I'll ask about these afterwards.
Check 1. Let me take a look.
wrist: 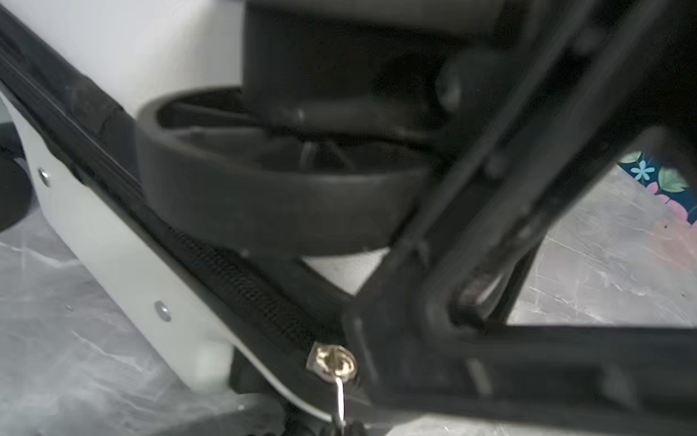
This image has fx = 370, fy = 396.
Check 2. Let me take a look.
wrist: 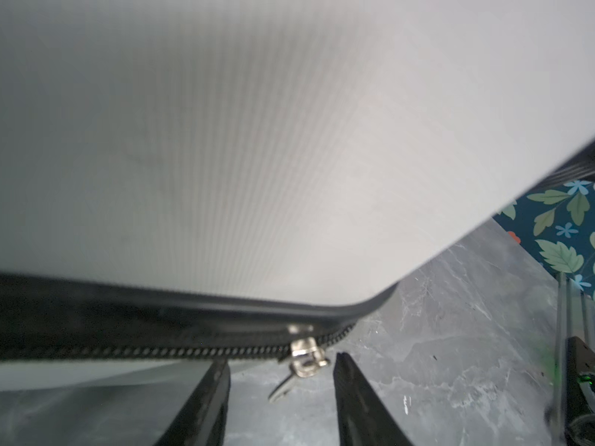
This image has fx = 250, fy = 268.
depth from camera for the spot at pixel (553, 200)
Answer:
The spot at pixel (553, 200) lies at roughly 50.5 cm from the camera.
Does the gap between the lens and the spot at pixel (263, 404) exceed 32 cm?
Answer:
No
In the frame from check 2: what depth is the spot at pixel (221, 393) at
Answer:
The spot at pixel (221, 393) is at a depth of 7.7 cm.
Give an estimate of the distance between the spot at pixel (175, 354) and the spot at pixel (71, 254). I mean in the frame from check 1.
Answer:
The distance from the spot at pixel (175, 354) to the spot at pixel (71, 254) is 11.3 cm.
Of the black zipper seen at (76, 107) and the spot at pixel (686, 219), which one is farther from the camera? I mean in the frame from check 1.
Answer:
From the camera's viewpoint, the farther of the spot at pixel (686, 219) and the black zipper seen at (76, 107) is the spot at pixel (686, 219).
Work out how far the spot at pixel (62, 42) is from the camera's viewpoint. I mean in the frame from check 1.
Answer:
The spot at pixel (62, 42) lies at roughly 15.0 cm from the camera.
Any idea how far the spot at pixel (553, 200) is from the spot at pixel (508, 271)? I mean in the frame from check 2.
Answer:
Taking depth into account, the spot at pixel (553, 200) and the spot at pixel (508, 271) are 20.5 cm apart.
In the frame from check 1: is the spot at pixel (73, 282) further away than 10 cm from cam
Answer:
Yes
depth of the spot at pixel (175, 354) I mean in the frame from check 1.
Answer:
Measured from the camera, the spot at pixel (175, 354) is 20.0 cm away.
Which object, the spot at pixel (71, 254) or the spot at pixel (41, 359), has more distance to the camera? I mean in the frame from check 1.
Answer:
As for the spot at pixel (71, 254) and the spot at pixel (41, 359), the farther away is the spot at pixel (71, 254).
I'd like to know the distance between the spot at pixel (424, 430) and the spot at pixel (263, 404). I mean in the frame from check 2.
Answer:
A string stretched from the spot at pixel (424, 430) to the spot at pixel (263, 404) would measure 13.2 cm.
